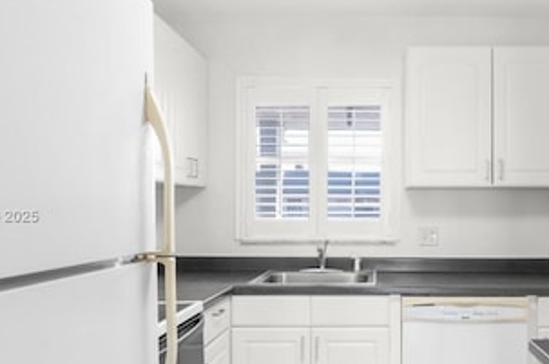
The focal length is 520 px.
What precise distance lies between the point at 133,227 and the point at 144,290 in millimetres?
152

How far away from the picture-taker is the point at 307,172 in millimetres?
3156

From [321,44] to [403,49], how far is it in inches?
19.2

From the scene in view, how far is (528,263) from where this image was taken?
111 inches

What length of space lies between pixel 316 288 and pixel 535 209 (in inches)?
56.4

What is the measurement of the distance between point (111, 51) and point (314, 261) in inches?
86.7

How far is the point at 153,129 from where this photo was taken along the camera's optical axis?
1273 millimetres

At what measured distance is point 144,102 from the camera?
1247 mm

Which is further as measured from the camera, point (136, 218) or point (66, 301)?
point (136, 218)

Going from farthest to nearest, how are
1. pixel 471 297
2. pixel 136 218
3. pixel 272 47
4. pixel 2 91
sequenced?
pixel 272 47 → pixel 471 297 → pixel 136 218 → pixel 2 91

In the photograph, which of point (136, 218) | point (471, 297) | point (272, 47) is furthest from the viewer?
point (272, 47)

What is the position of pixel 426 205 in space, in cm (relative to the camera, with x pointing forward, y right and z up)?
(301, 92, -14)

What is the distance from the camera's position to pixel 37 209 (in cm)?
85

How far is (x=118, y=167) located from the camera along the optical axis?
1090 millimetres

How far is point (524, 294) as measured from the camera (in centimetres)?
223

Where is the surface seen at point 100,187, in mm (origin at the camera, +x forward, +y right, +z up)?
(1014, -293, -14)

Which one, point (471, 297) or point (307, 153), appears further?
point (307, 153)

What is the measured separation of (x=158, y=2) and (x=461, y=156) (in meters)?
1.89

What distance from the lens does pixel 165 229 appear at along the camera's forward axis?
1.29 meters

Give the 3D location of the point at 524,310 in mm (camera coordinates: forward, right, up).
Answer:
(2227, 1169, -601)

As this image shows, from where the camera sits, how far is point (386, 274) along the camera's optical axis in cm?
293

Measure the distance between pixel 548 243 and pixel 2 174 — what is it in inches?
113

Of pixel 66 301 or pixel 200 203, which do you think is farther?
pixel 200 203
